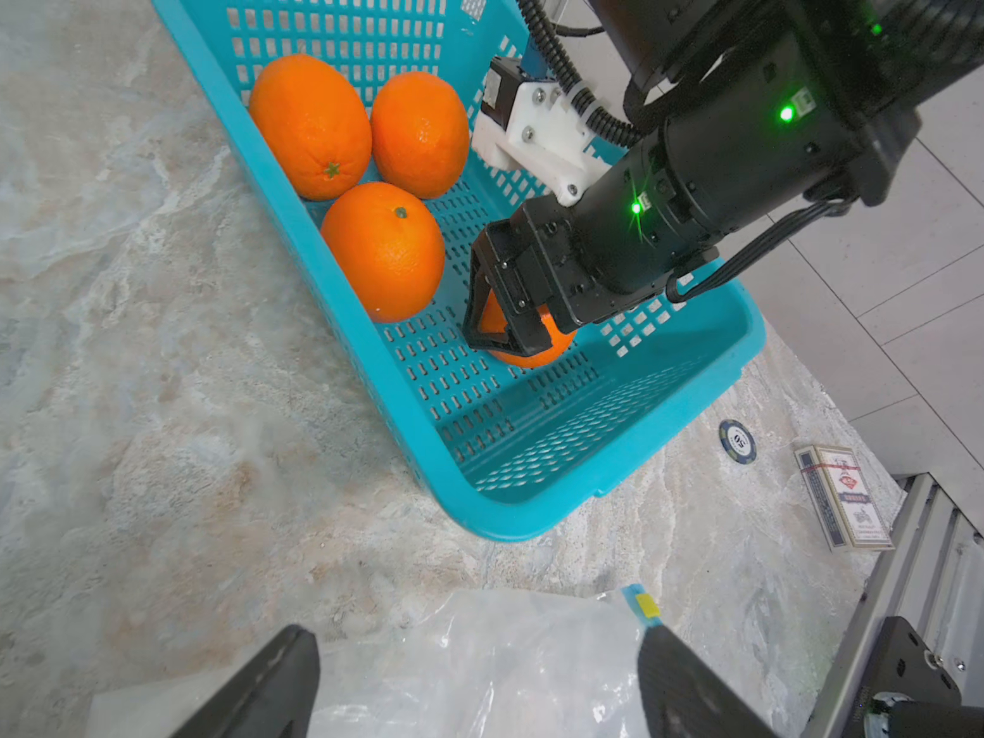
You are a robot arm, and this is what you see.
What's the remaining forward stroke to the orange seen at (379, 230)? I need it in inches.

Around 7.8 inches

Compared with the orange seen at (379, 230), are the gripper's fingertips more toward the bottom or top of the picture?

Bottom

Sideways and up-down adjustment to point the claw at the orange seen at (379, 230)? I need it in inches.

2.2 inches left; 2.3 inches up

